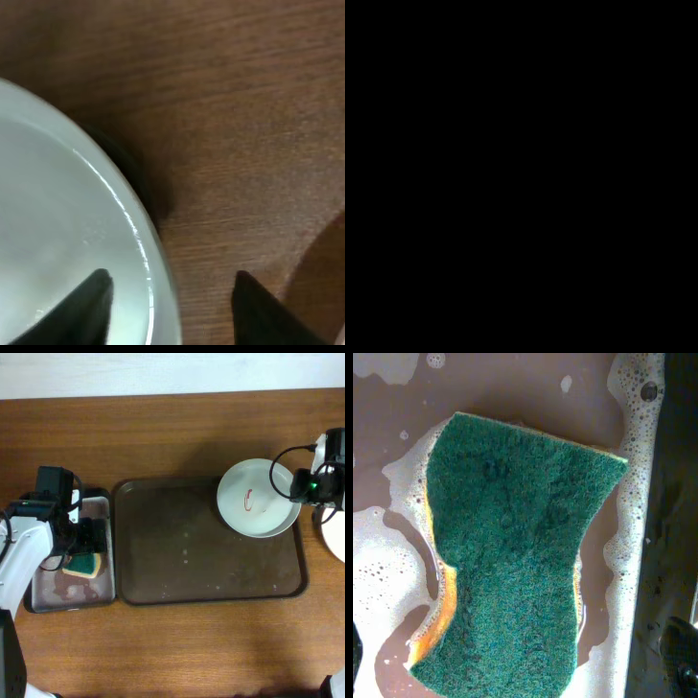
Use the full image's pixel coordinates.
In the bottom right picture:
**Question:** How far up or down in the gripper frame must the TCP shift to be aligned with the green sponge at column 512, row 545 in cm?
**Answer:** up: 1.6 cm

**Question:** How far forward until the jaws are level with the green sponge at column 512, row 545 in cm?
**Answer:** 2.8 cm

